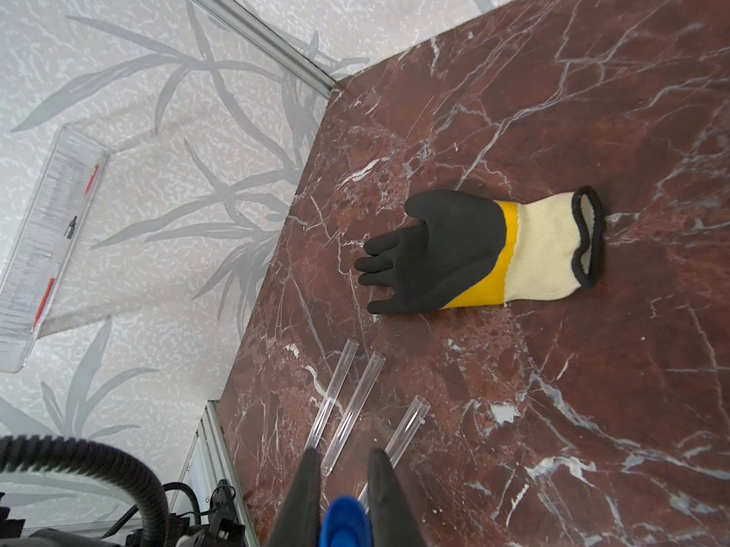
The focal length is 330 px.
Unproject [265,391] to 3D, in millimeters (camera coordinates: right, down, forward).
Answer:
(-171, 188, 551)

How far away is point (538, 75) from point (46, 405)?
2.939 ft

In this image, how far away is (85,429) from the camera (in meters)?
0.619

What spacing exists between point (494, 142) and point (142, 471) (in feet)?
1.174

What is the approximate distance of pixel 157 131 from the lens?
578 mm

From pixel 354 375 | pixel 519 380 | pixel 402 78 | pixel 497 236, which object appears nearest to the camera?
pixel 519 380

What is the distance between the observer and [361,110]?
55.9cm

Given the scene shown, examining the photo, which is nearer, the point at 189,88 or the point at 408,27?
the point at 408,27

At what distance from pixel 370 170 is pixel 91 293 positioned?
0.551m

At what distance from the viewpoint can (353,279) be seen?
45.0 cm

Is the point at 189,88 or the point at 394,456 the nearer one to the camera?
the point at 394,456

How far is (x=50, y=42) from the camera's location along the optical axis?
0.475m

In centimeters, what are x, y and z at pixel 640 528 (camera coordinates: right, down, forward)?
(15.0, 13.0, 19.1)

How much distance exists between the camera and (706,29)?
0.766 ft

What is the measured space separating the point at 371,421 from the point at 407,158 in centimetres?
30.1

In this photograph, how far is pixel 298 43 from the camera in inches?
24.88

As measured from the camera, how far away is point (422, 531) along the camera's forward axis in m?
0.281

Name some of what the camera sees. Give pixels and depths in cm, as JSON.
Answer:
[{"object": "blue stopper", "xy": [343, 530], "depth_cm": 7.6}]
